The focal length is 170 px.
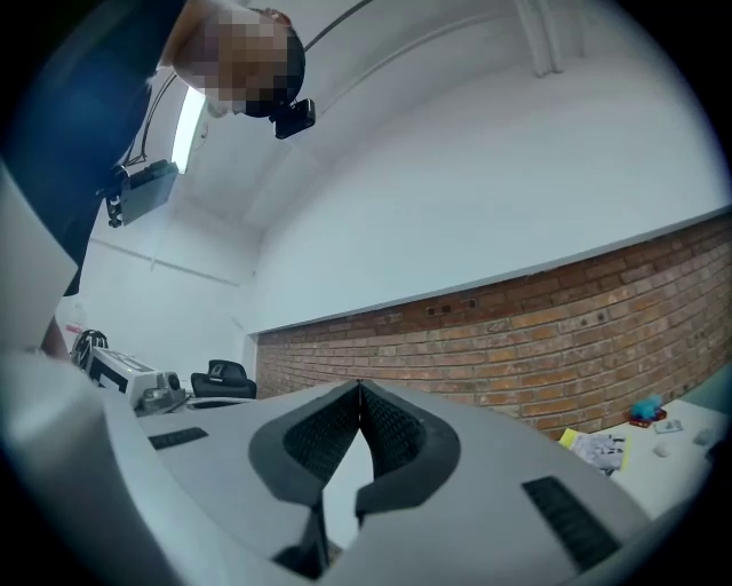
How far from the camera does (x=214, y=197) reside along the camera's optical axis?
1809 millimetres

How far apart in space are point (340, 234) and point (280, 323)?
94.6 cm

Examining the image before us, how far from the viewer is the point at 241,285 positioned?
90.80 inches

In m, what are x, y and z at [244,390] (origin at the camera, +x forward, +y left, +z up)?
(0.980, 0.814, -0.636)

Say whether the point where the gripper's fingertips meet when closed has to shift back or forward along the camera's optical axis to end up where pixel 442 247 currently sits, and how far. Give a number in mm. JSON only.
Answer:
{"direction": "forward", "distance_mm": 580}

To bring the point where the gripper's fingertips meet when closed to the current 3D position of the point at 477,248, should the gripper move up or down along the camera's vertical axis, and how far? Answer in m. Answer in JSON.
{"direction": "up", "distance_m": 0.248}

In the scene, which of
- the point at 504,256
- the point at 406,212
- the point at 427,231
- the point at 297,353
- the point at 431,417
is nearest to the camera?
the point at 431,417

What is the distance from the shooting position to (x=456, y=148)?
0.711m

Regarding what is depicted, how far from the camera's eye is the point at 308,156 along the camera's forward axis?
4.945 feet

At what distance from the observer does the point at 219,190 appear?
5.666 feet

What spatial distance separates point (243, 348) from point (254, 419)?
264.2 centimetres

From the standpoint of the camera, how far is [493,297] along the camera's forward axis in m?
0.633

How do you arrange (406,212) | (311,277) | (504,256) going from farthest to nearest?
(311,277) → (406,212) → (504,256)

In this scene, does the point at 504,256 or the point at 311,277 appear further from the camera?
the point at 311,277

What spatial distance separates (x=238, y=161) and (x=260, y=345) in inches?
91.41

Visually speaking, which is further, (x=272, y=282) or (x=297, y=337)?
(x=272, y=282)

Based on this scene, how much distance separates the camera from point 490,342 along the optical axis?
60.6 centimetres

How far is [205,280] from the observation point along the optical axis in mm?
1878

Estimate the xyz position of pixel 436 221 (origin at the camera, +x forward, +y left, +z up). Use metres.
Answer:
(0.727, -0.344, 0.359)

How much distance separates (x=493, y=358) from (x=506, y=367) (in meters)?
0.063

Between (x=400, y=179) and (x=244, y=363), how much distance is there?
268.9cm

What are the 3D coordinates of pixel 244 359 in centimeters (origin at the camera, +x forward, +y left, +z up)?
(203.5, 161.2, -83.5)

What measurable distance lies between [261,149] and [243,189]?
0.681 m

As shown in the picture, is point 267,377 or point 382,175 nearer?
point 382,175

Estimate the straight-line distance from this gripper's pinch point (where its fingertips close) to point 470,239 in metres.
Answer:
0.732

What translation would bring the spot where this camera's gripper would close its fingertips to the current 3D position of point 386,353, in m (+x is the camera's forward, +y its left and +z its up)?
(0.807, -0.137, -0.242)

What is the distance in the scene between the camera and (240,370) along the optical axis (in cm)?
106.4
